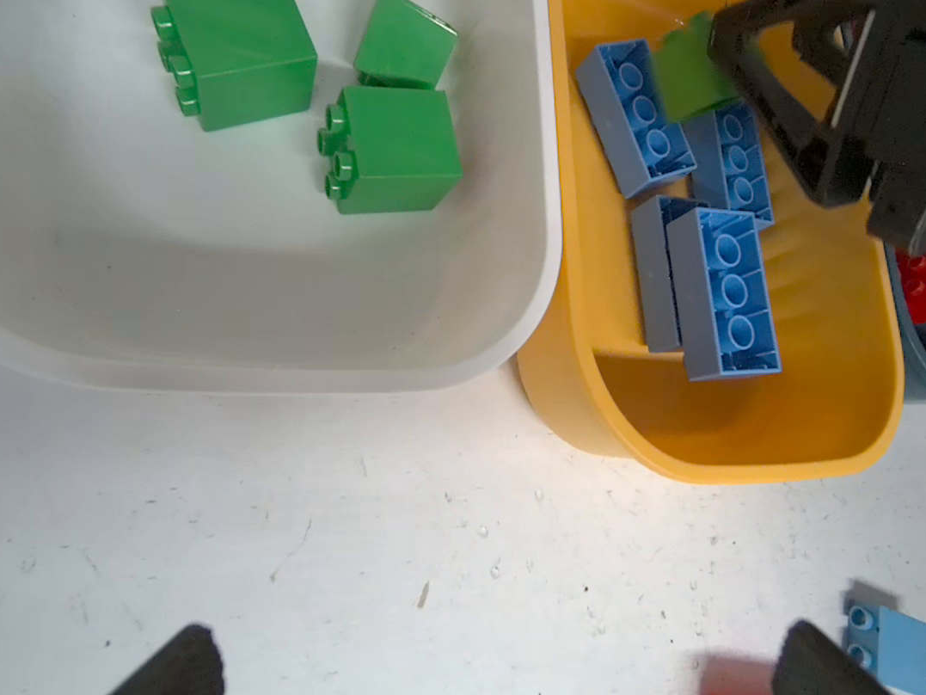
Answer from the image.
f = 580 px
Rotate the picture 90 degrees clockwise. Does the blue brick at column 644, row 145 end up above or below the green brick at column 403, row 56? -> below
If a crop box centered on the green brick at column 403, row 56 were slid until it was centered on the green lego at column 236, row 48, would it slide left or right? -> left
Is the list [the blue brick at column 644, row 145, the green lego at column 236, row 48] already sorted by image x from largest to smallest, with x growing rightward? -> yes
